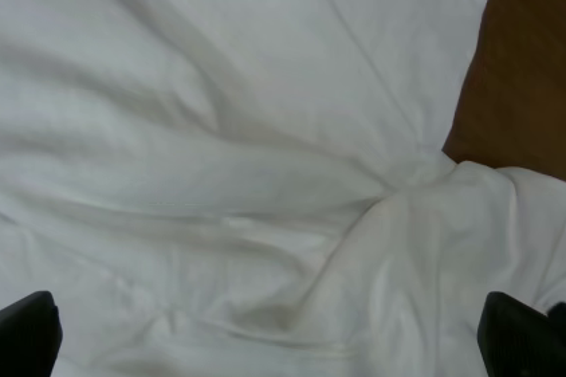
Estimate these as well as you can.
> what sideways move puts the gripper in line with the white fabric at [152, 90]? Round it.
0.06 m to the left
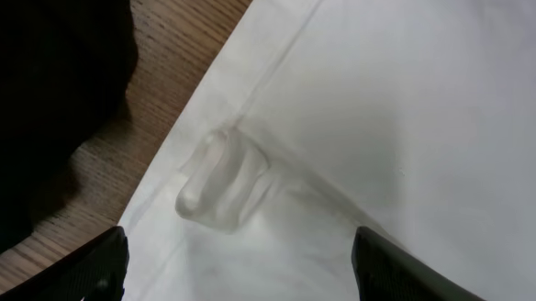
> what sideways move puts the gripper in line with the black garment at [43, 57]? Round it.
0.08 m to the left
